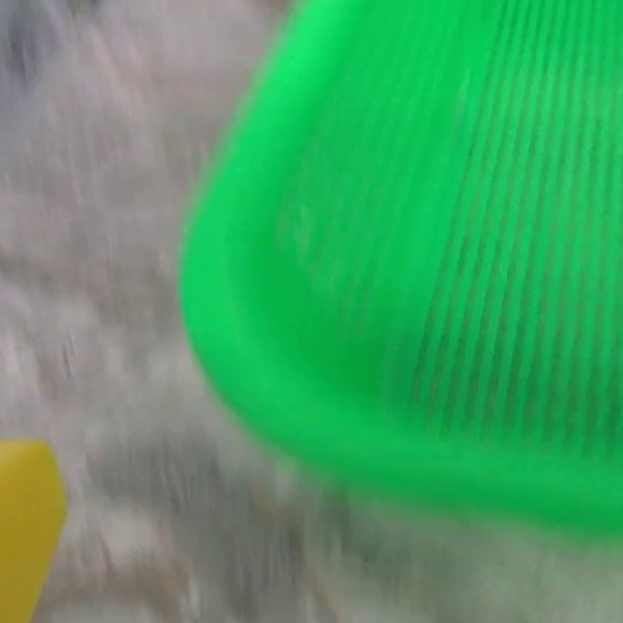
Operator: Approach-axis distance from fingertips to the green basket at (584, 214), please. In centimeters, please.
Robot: 18.9
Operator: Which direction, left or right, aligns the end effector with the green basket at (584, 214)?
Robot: right
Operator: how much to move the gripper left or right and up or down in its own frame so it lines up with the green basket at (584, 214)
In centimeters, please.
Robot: right 6.9, down 5.1
